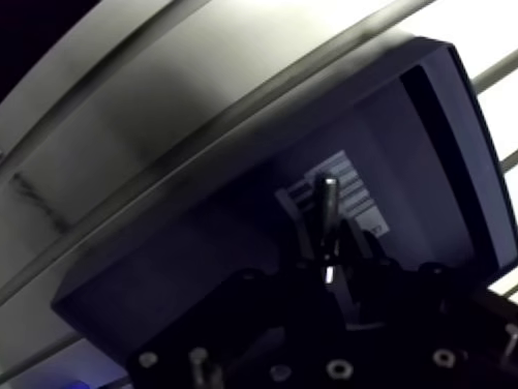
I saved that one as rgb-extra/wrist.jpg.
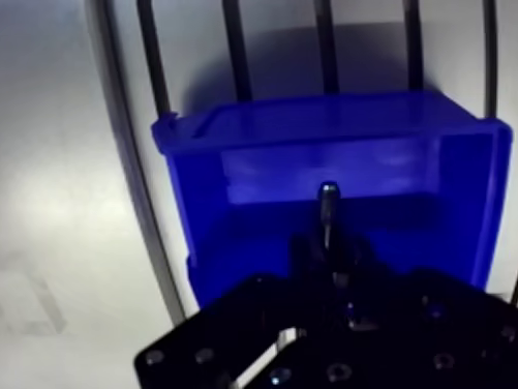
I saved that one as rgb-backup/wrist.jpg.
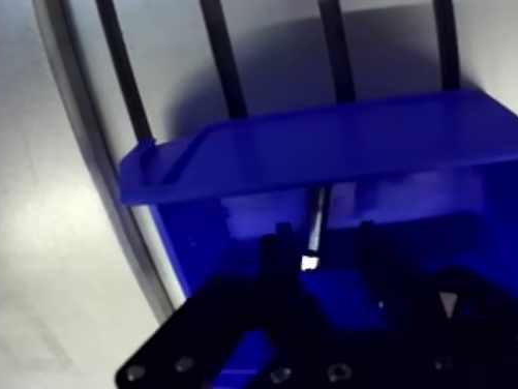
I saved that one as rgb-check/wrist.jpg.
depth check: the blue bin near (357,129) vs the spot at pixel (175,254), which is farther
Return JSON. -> {"estimate": "spot at pixel (175,254)"}
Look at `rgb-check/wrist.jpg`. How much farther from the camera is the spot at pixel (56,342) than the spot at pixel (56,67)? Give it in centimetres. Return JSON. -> {"estimate_cm": 10.8}
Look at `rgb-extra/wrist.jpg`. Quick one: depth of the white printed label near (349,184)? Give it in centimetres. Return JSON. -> {"estimate_cm": 17.4}
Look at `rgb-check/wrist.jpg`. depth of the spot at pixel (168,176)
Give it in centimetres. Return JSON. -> {"estimate_cm": 13.6}
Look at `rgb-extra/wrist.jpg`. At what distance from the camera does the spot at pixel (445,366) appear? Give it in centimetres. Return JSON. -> {"estimate_cm": 7.7}
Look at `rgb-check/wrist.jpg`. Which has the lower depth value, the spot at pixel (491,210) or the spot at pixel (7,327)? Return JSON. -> {"estimate": "spot at pixel (491,210)"}
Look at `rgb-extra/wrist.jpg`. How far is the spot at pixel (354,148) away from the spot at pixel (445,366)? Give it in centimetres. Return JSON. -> {"estimate_cm": 10.7}
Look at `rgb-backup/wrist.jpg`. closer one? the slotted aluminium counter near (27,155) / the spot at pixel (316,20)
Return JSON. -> {"estimate": "spot at pixel (316,20)"}
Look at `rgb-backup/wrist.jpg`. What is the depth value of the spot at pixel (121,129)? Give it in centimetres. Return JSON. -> {"estimate_cm": 23.3}
